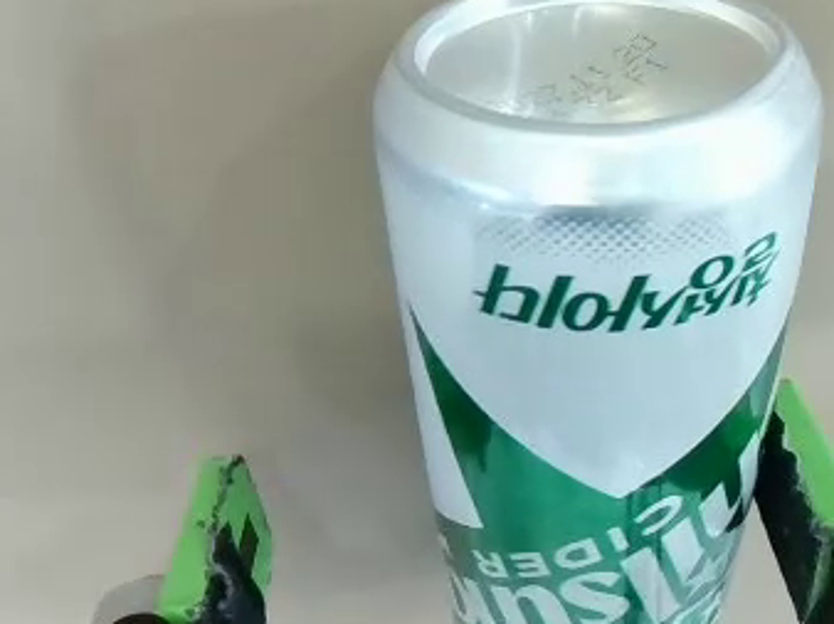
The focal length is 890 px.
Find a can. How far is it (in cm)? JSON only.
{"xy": [600, 141], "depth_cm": 9.3}
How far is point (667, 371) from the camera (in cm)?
10.4
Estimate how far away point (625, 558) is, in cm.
11.9
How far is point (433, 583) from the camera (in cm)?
19.8
